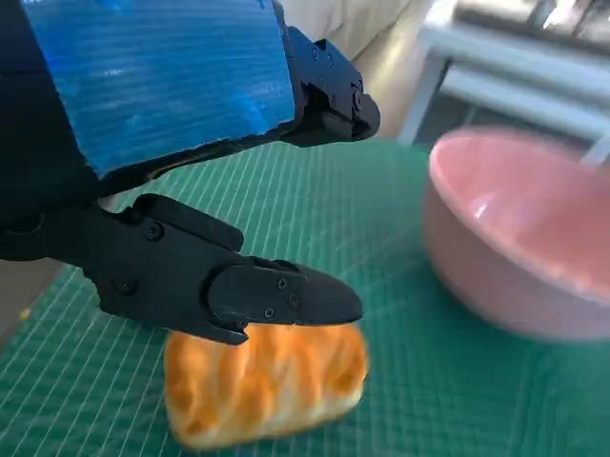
Prompt: Find the real distance, not the image one, between the bowl near column 524, row 239 and the bread near column 268, row 382. Measure in cm.
Response: Roughly 29 cm in a straight line.

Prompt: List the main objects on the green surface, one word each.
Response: Bread, bowl

Prompt: Find the distance between the bread near column 268, row 382 and the camera. Measure in cm.
Response: About 18 cm from the camera.

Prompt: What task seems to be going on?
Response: The robot seems to be reaching to pick up the bread, perhaps to put it in the bowl.

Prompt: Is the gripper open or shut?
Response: The gripper is open.

Prompt: Depth check: which is nearer the camera, point column 272, row 349 or the bowl near column 524, row 239?
Response: It looks like point column 272, row 349 is nearer.

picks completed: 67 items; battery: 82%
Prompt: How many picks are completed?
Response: 67 items have been picked so far.

